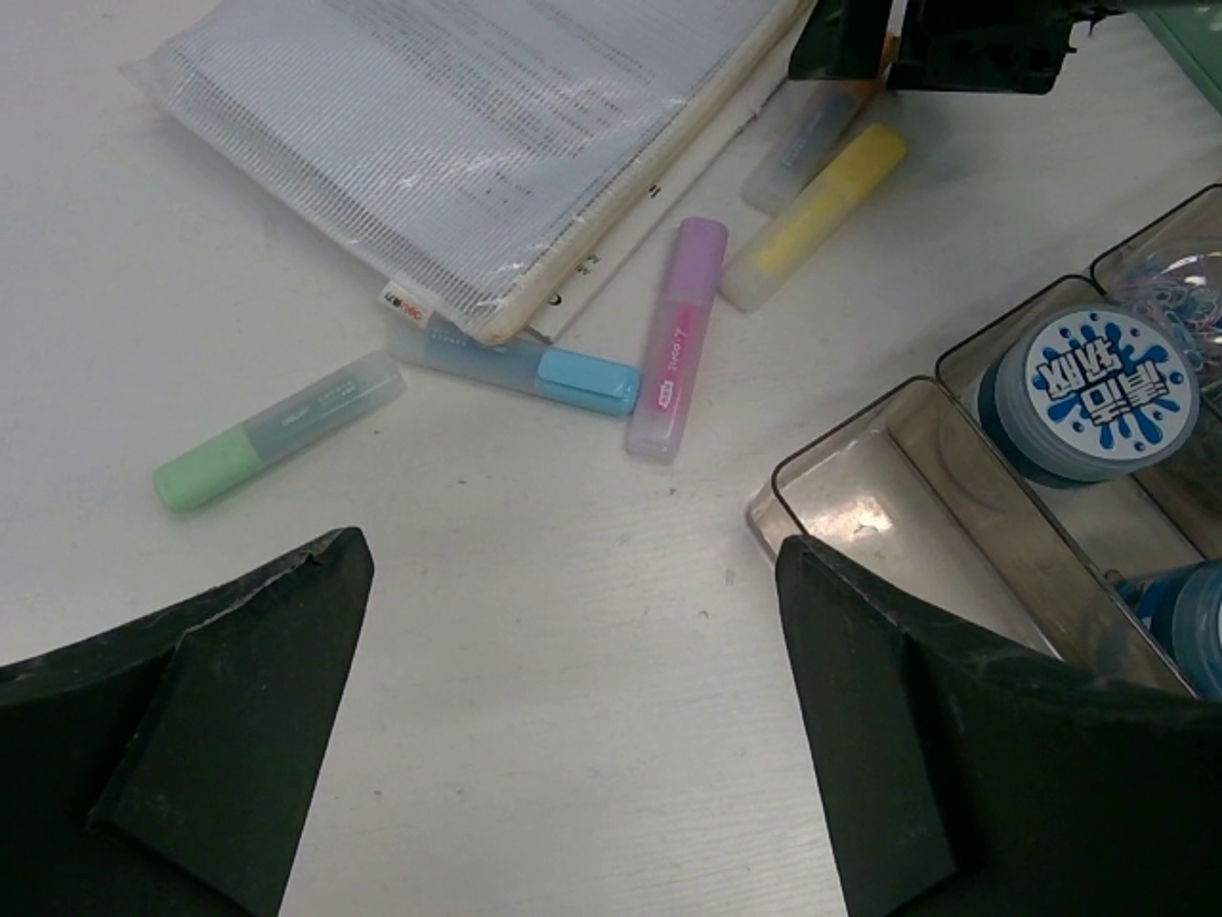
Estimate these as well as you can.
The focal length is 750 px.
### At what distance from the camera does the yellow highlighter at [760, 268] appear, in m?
Depth: 0.361 meters.

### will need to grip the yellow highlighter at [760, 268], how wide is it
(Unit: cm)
It measures about 2.3 centimeters.

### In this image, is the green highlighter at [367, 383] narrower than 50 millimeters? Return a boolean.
true

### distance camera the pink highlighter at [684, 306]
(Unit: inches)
The depth is 13.7 inches.

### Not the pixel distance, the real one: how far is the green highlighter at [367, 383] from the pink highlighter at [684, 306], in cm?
It's about 15.3 centimeters.

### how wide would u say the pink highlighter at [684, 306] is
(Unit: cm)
It measures about 2.5 centimeters.

